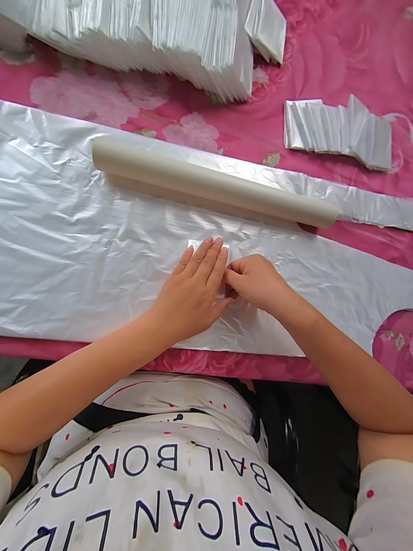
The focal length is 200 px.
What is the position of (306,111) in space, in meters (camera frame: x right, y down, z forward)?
(0.170, -0.279, 0.335)

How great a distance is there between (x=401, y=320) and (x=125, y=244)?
1.669 feet

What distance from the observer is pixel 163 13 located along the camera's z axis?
0.262 m

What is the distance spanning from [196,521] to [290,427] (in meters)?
0.332

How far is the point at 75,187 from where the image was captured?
0.906 ft

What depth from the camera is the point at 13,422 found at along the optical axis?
0.595 feet

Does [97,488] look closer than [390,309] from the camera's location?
Yes

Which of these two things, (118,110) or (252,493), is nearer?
(252,493)

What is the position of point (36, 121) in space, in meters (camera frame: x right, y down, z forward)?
(-0.232, -0.209, 0.268)

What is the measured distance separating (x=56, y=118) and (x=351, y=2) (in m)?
0.570

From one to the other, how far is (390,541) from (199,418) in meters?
0.196

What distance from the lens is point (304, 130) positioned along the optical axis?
33.6 centimetres

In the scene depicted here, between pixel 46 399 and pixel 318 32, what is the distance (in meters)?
0.688

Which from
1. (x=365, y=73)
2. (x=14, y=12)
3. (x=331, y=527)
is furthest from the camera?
(x=365, y=73)

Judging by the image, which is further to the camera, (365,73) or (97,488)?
(365,73)

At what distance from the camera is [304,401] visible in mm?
439

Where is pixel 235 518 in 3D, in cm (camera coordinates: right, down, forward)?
(2.4, 19.7, 16.0)

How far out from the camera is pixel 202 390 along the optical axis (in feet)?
1.035

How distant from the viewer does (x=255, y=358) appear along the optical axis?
0.320m

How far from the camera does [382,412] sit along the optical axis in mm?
222

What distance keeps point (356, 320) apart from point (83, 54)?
0.592 metres

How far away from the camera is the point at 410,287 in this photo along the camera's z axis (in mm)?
368

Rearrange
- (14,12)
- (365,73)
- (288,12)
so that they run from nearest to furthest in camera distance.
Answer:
(14,12), (288,12), (365,73)
